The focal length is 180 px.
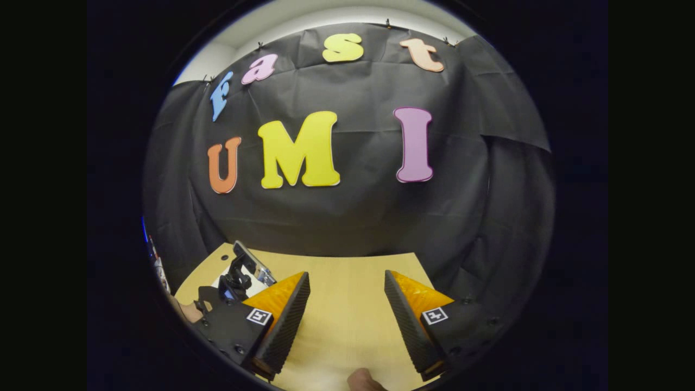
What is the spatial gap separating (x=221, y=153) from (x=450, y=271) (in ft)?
4.549

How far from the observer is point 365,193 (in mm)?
667

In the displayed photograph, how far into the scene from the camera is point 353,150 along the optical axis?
0.622 meters

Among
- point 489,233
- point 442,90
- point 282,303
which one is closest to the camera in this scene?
point 282,303

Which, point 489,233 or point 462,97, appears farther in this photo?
point 489,233

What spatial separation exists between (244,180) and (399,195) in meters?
0.695

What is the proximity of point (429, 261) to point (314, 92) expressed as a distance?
0.989m

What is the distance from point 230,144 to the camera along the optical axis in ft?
2.252

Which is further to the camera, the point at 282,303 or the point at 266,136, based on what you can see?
the point at 266,136

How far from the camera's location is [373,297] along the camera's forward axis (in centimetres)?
53.9

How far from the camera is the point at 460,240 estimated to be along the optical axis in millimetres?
706

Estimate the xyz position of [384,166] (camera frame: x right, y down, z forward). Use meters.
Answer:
(0.147, -0.191, 0.625)

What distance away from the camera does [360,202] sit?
2.247 ft

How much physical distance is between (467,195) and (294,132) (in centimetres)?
77.6

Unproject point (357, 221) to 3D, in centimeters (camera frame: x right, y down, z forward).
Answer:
(5.5, 4.0, 72.0)

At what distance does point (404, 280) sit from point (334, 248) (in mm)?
675

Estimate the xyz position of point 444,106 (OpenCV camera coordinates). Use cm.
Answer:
(40.9, -48.8, 51.8)

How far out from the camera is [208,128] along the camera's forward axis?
0.679 metres

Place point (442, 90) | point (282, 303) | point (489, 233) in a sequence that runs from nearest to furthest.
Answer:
point (282, 303) → point (442, 90) → point (489, 233)

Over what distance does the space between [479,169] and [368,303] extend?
0.753 meters

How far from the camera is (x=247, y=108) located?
0.625m

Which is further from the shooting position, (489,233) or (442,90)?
(489,233)

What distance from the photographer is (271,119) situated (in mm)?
625
